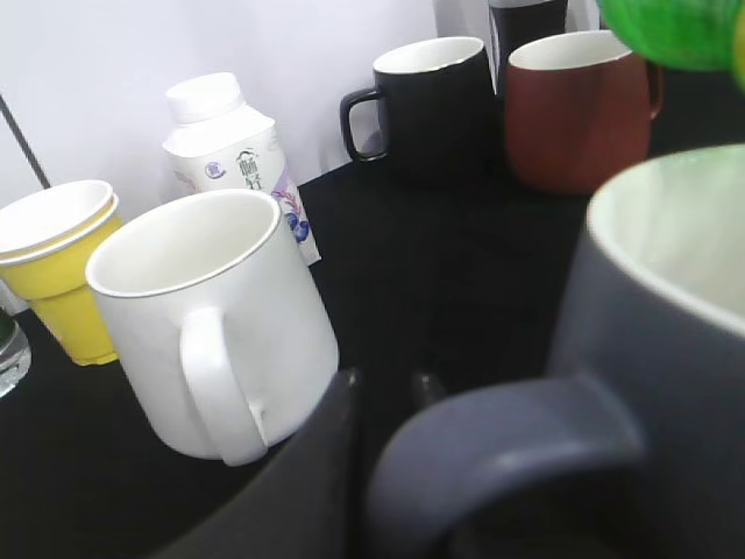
In the camera's frame, what displacement brings the black mug at 437,98 to where the red-brown mug at 576,105 is? Give left/right, up/down and forward/back. I need it in centimetres. Round it. Right by 8 centimeters, down by 2 centimeters, back by 5 centimeters.
Relative to the white mug at 211,316, is the black mug at 437,98 up or down in the image? Up.
The black mug at 437,98 is where the white mug at 211,316 has to end up. Which way does it move, left or right? Right.
Is the white mug at 211,316 positioned nearer to the camera than the red-brown mug at 576,105, or farther away from it? Answer with closer or farther. Closer.
